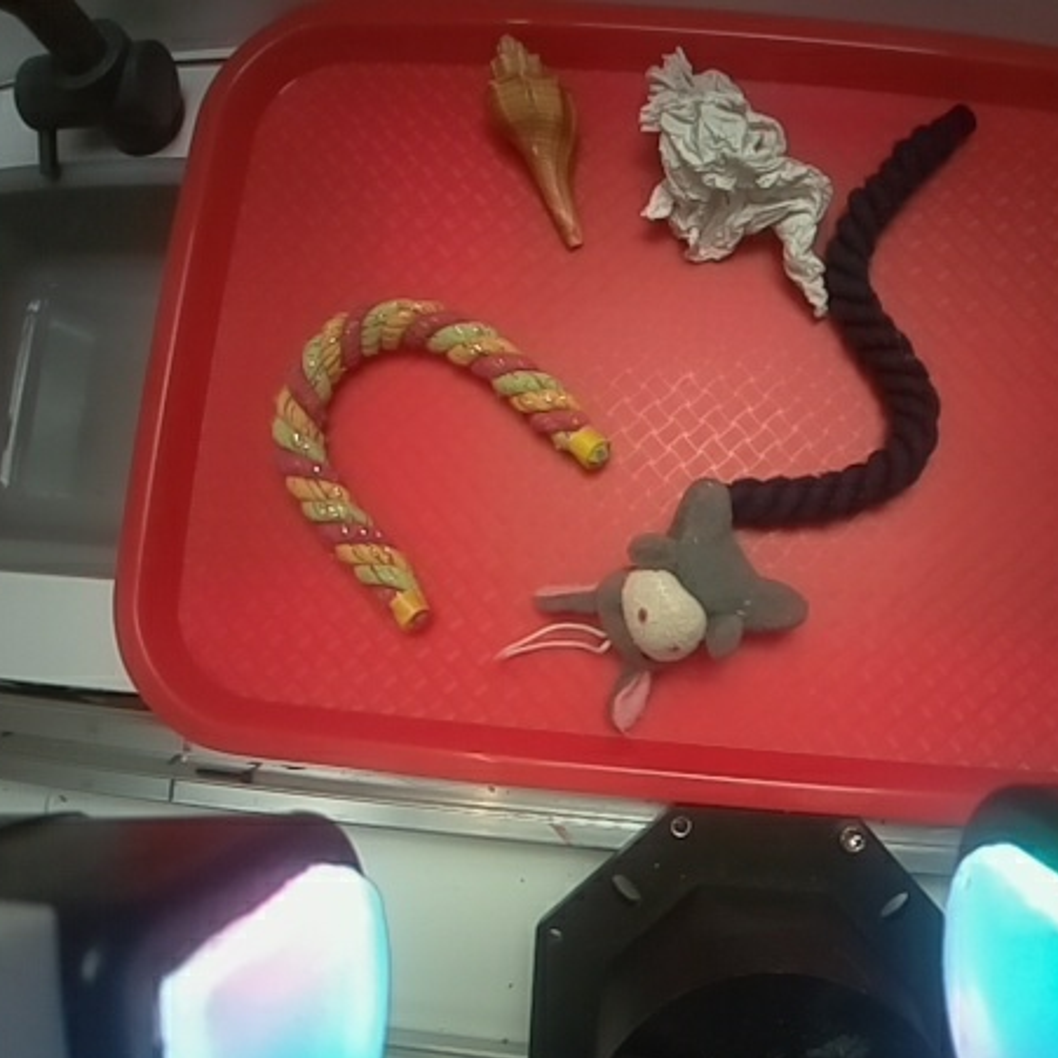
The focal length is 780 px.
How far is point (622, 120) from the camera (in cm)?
27.5
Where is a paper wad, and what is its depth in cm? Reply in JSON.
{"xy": [733, 170], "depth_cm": 24.9}
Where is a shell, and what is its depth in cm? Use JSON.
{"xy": [538, 130], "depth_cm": 26.1}
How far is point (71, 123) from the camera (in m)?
0.28
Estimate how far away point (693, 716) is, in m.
0.26
